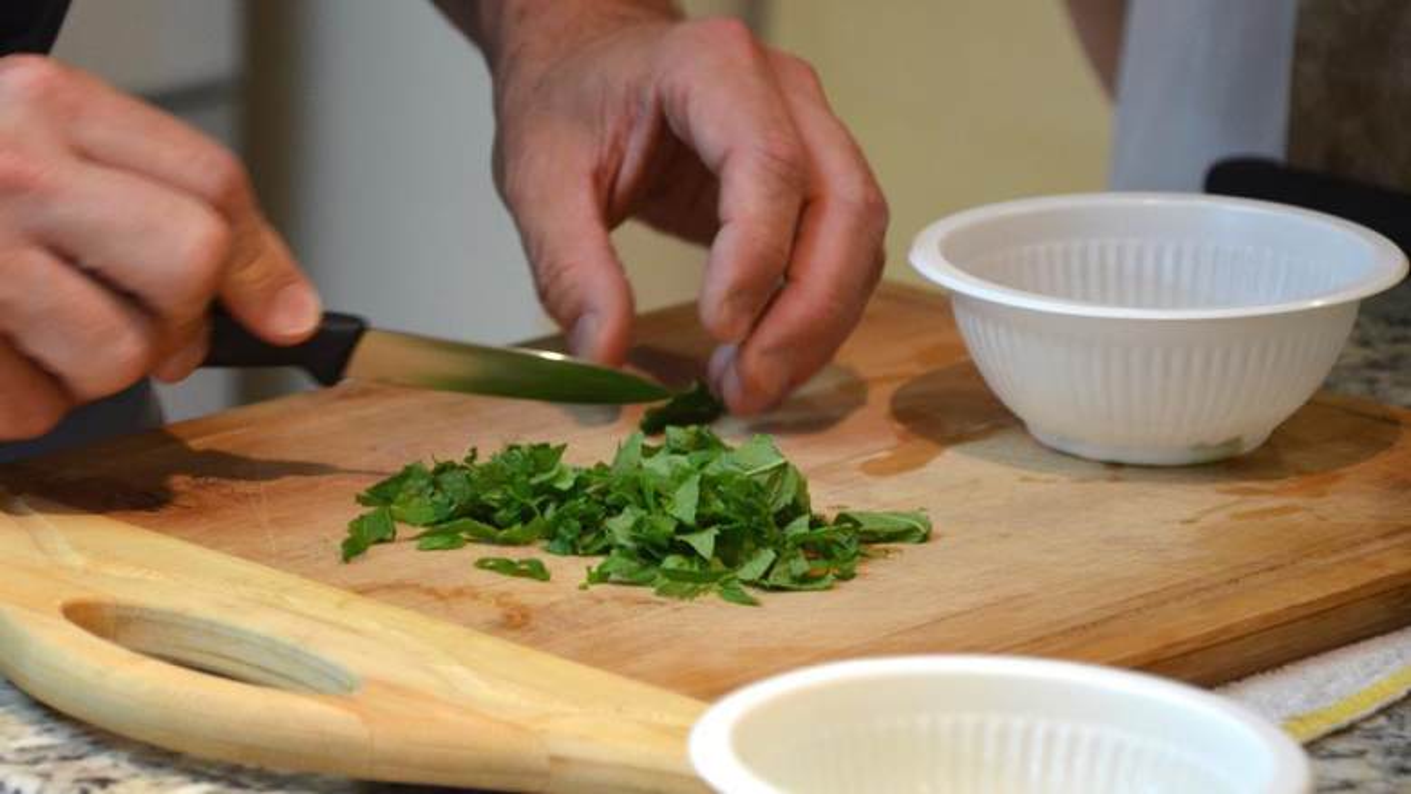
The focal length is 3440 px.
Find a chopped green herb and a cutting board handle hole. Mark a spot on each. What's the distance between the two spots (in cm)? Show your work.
Chopped green herb: pixel (637, 518), depth ≈ 93.5 cm
Cutting board handle hole: pixel (208, 648), depth ≈ 87.7 cm
Offset across the image ≈ 11.3 cm
Depth offset = 93.5 − 87.7 = 5.8 cm
Distance = √(offset across the image² + depth offset²) = √(11.3² + 5.8²) = 12.7 cm
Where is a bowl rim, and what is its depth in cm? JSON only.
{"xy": [1079, 308], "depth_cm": 97.2}
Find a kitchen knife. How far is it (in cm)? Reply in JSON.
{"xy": [427, 362], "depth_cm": 102.2}
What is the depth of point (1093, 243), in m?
1.081
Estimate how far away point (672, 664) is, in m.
0.867
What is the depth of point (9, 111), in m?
0.939
